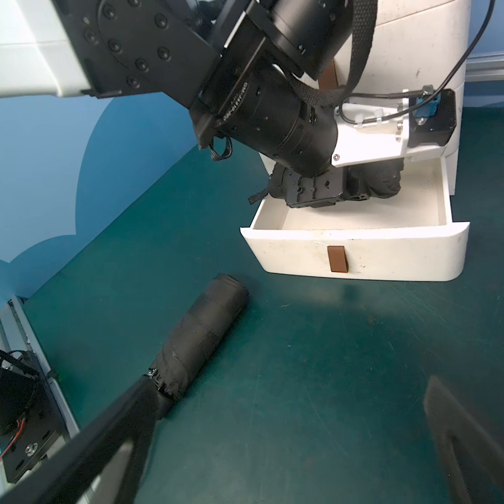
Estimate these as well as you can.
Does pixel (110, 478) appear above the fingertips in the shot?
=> no
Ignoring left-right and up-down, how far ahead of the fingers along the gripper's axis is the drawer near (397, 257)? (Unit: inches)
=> approx. 9 in
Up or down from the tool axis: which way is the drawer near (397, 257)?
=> down
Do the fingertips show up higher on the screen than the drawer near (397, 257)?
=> no
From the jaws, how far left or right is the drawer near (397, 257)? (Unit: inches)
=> 5 in to the right
